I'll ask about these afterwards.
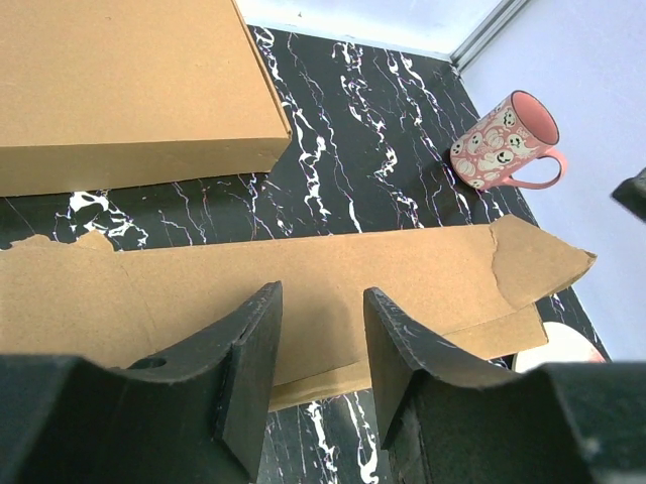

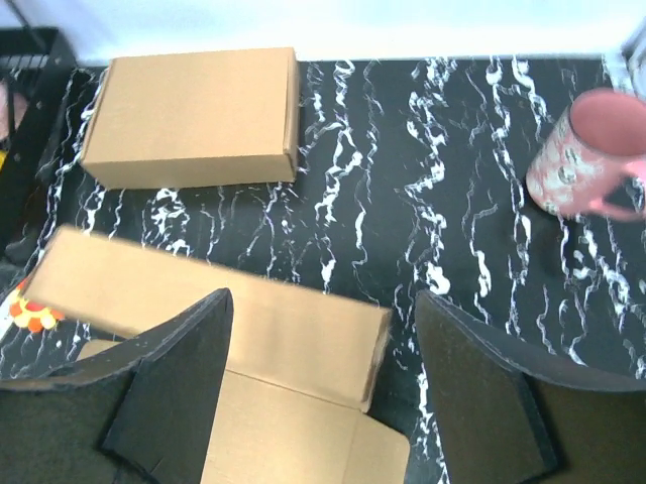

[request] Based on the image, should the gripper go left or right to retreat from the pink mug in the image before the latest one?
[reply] left
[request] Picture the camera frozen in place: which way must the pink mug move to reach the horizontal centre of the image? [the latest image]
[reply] left
